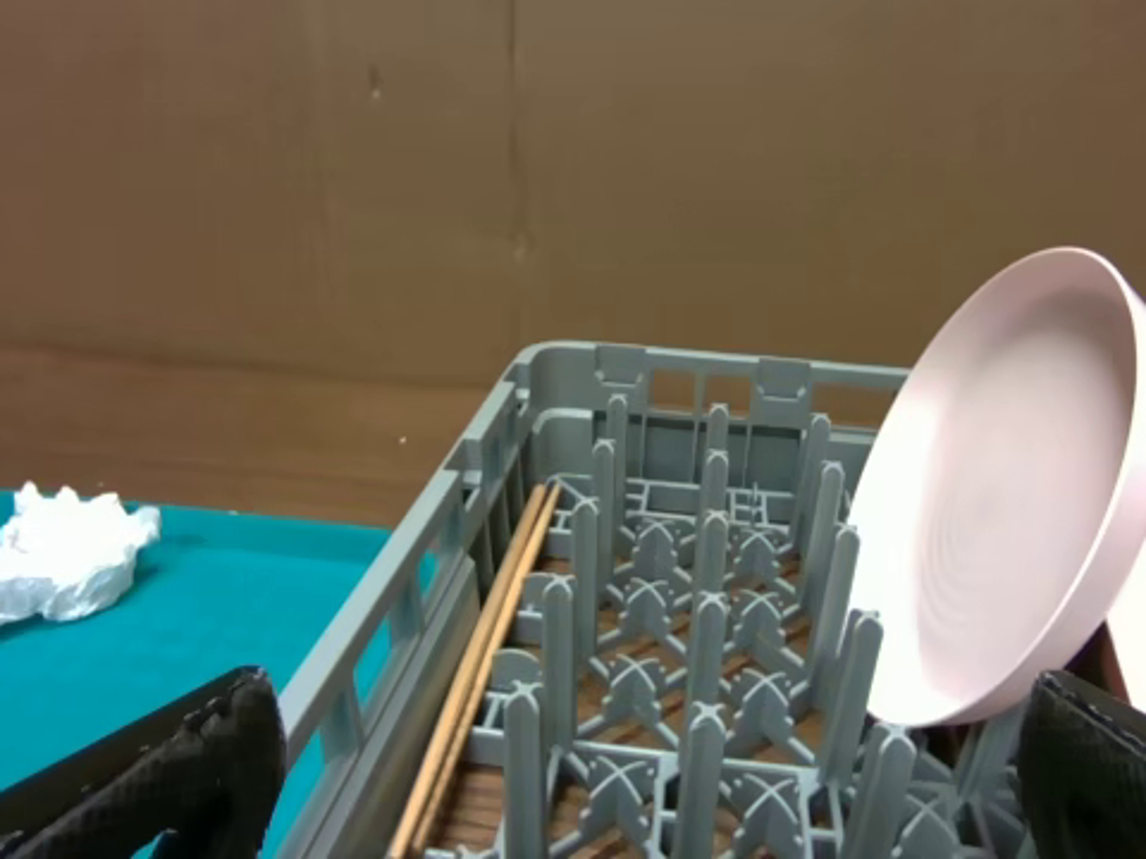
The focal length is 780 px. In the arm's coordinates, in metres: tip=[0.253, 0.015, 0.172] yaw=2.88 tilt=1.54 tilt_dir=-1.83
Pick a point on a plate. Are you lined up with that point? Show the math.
Plate: pixel (1013, 504)
Where the gripper would land if lowered vertically: below the image
Gap right in the image ≈ 0.136 m
Gap up in the image ≈ 0.170 m
Image right, in the arm's axes = (cos(yaw), sin(yaw)) = (cos(2.88), sin(2.88)) = (-0.966, 0.259)
Image up, in the arm's axes = (-sin(yaw), cos(yaw)) = (-0.259, -0.966)
Move = gap right * image right + gap up * image up = 0.136 * (-0.966, 0.259) + 0.170 * (-0.259, -0.966) = (-0.175, -0.129) m
Target = tip + move = (0.253, 0.015) + (-0.175, -0.129) = (0.078, -0.114) m
Distance to move = sqrt((-0.175)^2 + (-0.129)^2) = 0.217 m
Lined up (within 0.02 m)? 0.217 >= 0.02, so no
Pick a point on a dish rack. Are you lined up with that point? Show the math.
Dish rack: pixel (610, 368)
Where the gripper would land if lowered vertically: below the image
Gap right in the image ≈ -0.019 m
Gap up in the image ≈ 0.346 m
Image right, in the arm's axes = (cos(yaw), sin(yaw)) = (cos(2.88), sin(2.88)) = (-0.966, 0.259)
Image up, in the arm's axes = (-sin(yaw), cos(yaw)) = (-0.259, -0.966)
Move = gap right * image right + gap up * image up = -0.019 * (-0.966, 0.259) + 0.346 * (-0.259, -0.966) = (-0.071, -0.339) m
Target = tip + move = (0.253, 0.015) + (-0.071, -0.339) = (0.182, -0.324) m
Distance to move = sqrt((-0.071)^2 + (-0.339)^2) = 0.346 m
Lined up (within 0.02 m)? 0.346 >= 0.02, so no
